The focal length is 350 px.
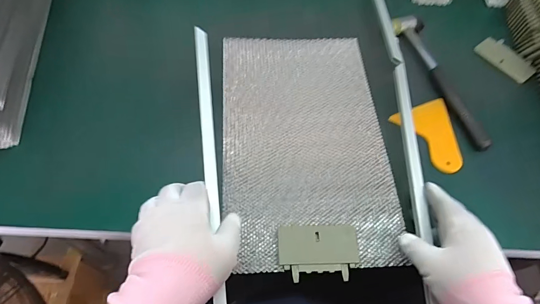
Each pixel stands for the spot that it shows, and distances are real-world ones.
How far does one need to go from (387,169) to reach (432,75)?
179mm

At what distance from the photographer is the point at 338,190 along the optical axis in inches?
16.45

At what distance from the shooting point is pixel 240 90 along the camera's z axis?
0.48m

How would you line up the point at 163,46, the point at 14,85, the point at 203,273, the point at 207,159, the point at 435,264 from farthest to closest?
the point at 163,46, the point at 14,85, the point at 207,159, the point at 435,264, the point at 203,273

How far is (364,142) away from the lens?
44.7cm

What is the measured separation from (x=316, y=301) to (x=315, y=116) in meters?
0.24

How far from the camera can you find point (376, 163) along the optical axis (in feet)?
1.41

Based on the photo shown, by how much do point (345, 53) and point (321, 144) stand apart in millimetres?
158

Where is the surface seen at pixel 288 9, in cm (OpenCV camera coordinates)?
(3.3, -25.0, 61.7)

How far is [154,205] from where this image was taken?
33.7cm

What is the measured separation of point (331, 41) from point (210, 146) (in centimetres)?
27.4

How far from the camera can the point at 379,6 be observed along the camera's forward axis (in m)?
0.54

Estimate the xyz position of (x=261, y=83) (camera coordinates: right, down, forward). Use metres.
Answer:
(-0.012, -0.096, 0.493)

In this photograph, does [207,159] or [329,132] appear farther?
[329,132]

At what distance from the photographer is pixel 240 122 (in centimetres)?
45.6

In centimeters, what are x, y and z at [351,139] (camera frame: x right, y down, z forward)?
(10.4, -1.6, 45.3)

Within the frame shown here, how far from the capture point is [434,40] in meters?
0.56

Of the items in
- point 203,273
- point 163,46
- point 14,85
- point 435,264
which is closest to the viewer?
point 203,273

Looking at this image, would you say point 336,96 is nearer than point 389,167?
No

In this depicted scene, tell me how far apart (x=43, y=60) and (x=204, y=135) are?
1.006 ft

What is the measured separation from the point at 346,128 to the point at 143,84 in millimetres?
312

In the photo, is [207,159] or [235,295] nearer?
[207,159]

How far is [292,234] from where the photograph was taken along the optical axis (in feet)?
1.24
